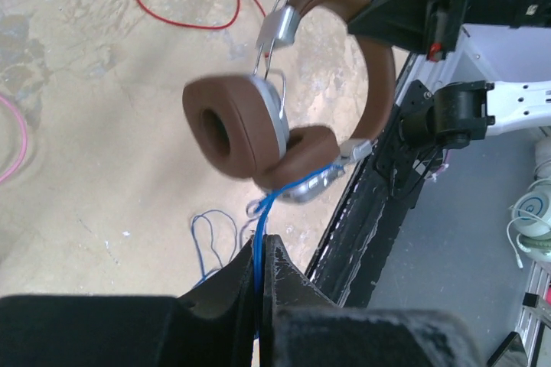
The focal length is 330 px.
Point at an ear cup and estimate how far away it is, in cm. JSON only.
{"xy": [312, 147], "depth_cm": 25.1}
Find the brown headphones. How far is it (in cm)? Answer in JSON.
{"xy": [231, 102], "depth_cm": 20.3}
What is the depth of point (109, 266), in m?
0.355
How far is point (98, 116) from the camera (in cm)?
36.0
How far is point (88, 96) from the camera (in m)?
0.356
